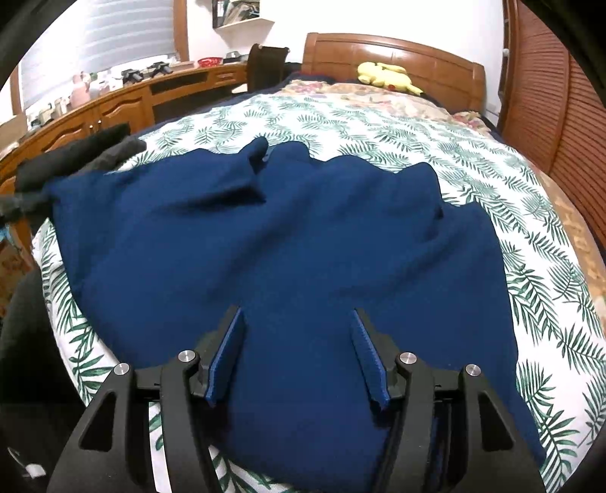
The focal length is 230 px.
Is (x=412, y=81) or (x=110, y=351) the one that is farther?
(x=412, y=81)

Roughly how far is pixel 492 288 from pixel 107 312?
31.1cm

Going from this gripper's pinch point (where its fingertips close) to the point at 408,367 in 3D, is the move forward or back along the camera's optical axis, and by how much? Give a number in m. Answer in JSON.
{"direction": "back", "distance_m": 0.060}

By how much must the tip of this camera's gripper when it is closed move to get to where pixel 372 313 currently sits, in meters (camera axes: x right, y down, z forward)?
(0.049, 0.004, 0.016)

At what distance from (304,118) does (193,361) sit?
69.4 cm

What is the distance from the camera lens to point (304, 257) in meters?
0.186

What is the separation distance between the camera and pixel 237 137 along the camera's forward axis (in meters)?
0.481

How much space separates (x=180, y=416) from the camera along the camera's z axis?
1.87 inches

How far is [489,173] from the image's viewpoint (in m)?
0.378

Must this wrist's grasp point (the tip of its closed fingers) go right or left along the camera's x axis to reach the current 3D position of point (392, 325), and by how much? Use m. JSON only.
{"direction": "right", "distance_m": 0.060}

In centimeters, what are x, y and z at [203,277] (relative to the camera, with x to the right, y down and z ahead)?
(-6.9, 1.9, 16.3)

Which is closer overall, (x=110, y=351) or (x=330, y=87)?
(x=110, y=351)

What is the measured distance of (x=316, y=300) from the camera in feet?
0.508

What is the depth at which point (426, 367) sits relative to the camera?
0.068 meters

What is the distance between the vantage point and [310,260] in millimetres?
184

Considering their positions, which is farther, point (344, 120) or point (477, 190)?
point (344, 120)

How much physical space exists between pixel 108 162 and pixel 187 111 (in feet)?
4.002

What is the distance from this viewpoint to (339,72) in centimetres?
138.4

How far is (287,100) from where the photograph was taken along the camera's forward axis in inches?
33.46

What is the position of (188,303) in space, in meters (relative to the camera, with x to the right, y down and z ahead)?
(-0.075, 0.036, 0.147)

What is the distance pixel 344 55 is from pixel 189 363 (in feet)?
6.621

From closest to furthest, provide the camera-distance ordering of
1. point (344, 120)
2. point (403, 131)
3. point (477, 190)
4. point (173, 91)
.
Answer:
point (477, 190)
point (403, 131)
point (344, 120)
point (173, 91)

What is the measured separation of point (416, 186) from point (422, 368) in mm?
217

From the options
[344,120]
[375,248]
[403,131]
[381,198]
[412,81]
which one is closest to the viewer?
[375,248]

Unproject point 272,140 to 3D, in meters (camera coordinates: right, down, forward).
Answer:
(-0.051, -0.239, 0.462)

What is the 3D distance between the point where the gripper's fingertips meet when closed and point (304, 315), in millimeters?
18

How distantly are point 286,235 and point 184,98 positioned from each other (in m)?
1.602
